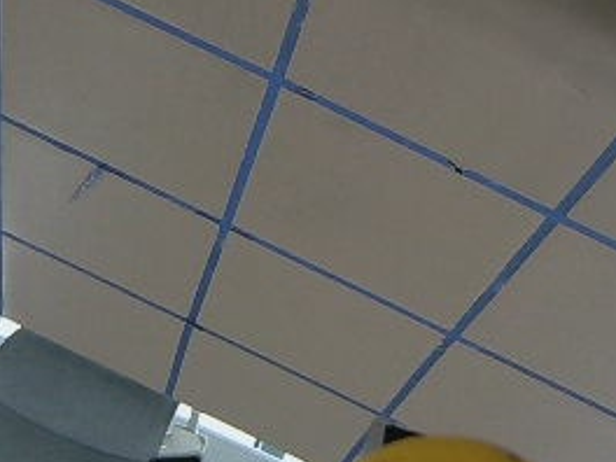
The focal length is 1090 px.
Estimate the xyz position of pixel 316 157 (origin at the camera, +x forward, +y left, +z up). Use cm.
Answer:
(88.8, -0.7, 6.0)

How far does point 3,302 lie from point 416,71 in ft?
2.69

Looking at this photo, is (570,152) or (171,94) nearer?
(570,152)

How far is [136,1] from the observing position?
0.81 meters

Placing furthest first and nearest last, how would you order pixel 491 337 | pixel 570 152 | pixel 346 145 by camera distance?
pixel 491 337 > pixel 346 145 > pixel 570 152

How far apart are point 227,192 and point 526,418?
0.39m

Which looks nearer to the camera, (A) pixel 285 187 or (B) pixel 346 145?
(B) pixel 346 145

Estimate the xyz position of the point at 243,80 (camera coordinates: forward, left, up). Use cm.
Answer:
(84.1, 5.0, 11.7)

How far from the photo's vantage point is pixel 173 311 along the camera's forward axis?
122.9cm

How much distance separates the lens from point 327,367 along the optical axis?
119.5cm

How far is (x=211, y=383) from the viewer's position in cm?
135.9

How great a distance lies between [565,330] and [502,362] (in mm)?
104

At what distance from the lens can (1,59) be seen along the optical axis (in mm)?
954

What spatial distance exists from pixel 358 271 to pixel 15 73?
354 millimetres

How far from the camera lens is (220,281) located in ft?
3.71

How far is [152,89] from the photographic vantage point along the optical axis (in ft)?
2.95

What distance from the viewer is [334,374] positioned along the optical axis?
1.21 m

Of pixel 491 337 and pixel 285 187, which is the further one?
pixel 491 337

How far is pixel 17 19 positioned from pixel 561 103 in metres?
0.45

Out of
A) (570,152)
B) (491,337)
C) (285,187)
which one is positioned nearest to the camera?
(570,152)

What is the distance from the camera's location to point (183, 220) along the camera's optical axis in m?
1.06

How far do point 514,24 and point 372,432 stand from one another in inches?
27.99

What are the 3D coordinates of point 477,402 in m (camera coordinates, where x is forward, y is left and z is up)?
(1.127, -0.173, -0.174)
